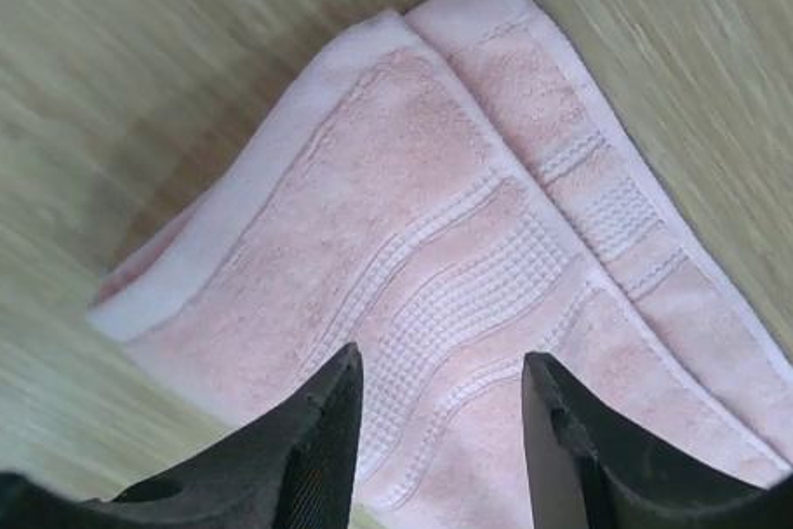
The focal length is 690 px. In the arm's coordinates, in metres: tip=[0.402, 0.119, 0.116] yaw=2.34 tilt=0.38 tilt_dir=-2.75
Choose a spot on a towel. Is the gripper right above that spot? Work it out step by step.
Towel: at (419, 209)
Spot straight below the gripper: (406, 188)
Error right in the picture ~ 0.004 m
Error up in the picture ~ -0.008 m
Picture right, in the arm's axes = (cos(yaw), sin(yaw)) = (cos(2.34), sin(2.34)) = (-0.696, 0.718)
Picture up, in the arm's axes = (-sin(yaw), cos(yaw)) = (-0.718, -0.696)
Move = error right * picture right + error up * picture up = 0.004 * (-0.696, 0.718) + (-0.008) * (-0.718, -0.696) = (0.003, 0.008) m
New position = tip + move = (0.402, 0.119) + (0.003, 0.008) = (0.405, 0.127) m
Length of the move = sqrt(0.003**2 + 0.008**2) = 0.009 m
Lined up (within 0.02 m)? 0.009 < 0.02, so yes
